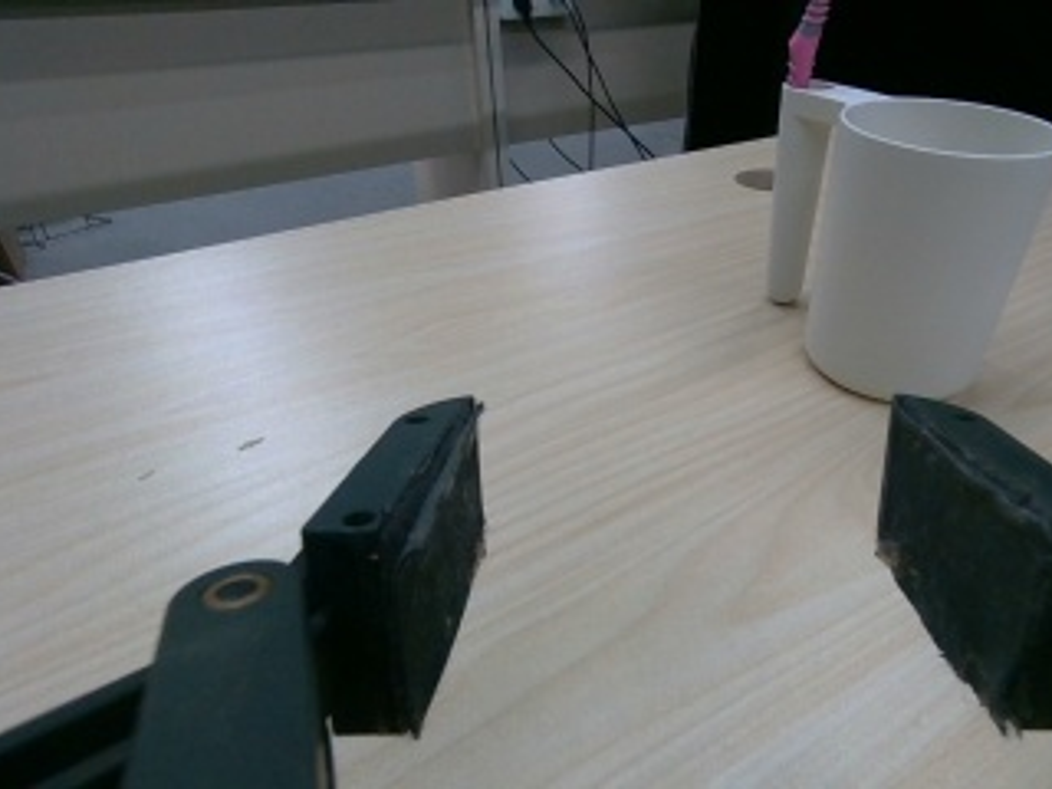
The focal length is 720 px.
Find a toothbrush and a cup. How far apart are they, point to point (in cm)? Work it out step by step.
Toothbrush: at (803, 41), depth ≈ 28.4 cm
Cup: at (938, 175), depth ≈ 22.3 cm
Offset in the image plane ≈ 7.8 cm
Depth offset = 28.4 - 22.3 = 6.1 cm
Distance = sqrt(offset in the image plane^2 + depth offset^2) = sqrt(7.8^2 + 6.1^2) = 9.9 cm
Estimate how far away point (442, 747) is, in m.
0.164
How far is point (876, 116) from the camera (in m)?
0.274
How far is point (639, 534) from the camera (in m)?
0.220
